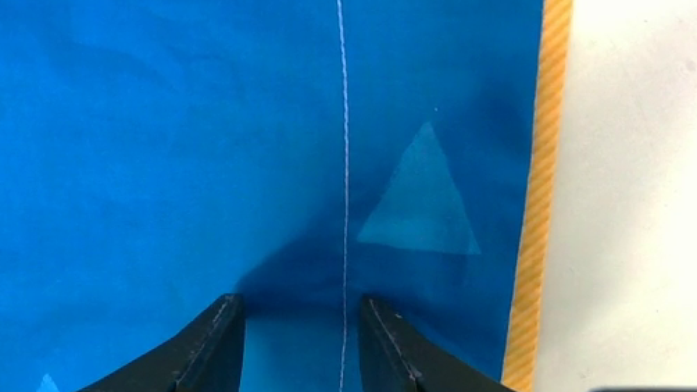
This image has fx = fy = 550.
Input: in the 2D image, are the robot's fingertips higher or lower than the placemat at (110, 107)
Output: lower
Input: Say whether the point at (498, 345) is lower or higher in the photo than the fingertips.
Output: lower
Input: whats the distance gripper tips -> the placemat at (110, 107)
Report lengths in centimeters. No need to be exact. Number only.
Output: 7
